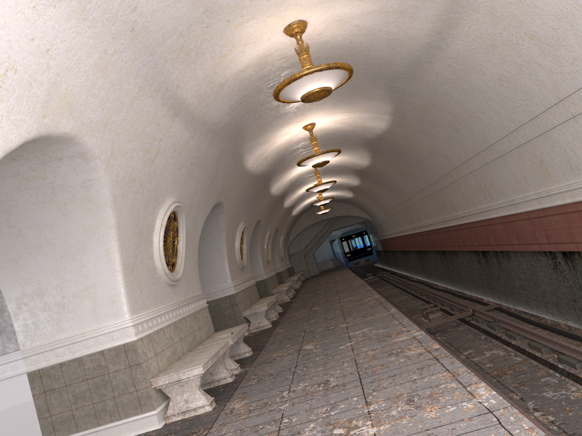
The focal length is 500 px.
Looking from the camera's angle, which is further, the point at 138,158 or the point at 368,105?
the point at 368,105

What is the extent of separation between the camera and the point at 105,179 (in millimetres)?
5052

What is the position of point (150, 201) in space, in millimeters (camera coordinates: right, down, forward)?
(-1775, -212, 6387)

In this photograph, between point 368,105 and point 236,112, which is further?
point 368,105

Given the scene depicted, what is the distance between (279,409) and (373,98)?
6347 millimetres

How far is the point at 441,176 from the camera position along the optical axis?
11.9m

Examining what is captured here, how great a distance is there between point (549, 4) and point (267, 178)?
30.7 ft

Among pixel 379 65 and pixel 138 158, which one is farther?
pixel 379 65

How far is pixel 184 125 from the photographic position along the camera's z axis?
6.47 meters

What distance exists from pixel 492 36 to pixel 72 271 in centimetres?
545

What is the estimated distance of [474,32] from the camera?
5915 mm

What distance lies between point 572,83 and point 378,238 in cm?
2610

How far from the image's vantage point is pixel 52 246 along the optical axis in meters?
5.45

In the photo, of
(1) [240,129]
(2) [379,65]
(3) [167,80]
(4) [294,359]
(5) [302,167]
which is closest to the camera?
(3) [167,80]

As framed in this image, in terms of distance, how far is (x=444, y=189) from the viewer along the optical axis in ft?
40.8

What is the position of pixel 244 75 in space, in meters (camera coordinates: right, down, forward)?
(-0.62, -1.92, 6.79)

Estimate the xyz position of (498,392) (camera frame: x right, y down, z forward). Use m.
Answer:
(2.36, 1.99, 5.74)

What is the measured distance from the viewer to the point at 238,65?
638 cm

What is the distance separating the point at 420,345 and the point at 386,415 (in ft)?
6.46

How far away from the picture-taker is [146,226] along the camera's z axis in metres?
6.37

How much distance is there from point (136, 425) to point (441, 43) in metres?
5.88

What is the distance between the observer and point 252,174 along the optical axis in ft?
38.4

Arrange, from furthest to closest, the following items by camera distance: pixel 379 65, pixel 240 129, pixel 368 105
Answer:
pixel 368 105, pixel 240 129, pixel 379 65
